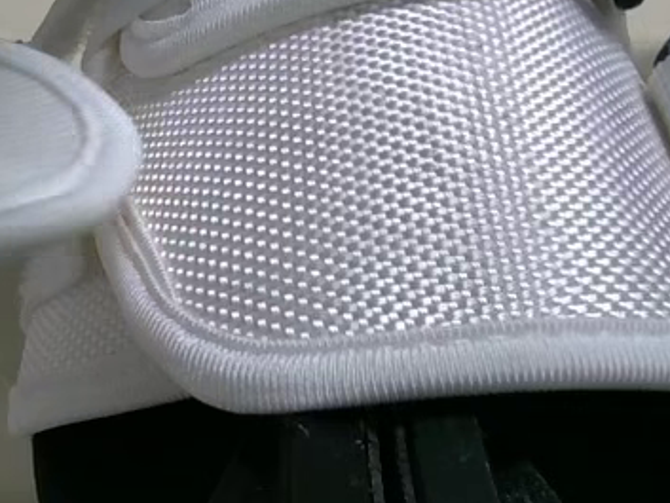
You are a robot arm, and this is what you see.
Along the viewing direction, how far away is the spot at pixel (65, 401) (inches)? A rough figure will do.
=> 4 in.
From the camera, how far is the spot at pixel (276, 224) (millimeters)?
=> 82 mm.
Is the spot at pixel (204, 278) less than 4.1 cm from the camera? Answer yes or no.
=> No.
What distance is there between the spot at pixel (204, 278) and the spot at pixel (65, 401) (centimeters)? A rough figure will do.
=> 3 cm.
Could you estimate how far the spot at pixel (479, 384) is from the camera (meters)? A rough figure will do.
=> 0.07 m.
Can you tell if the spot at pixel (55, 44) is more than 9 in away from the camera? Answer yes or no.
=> No.
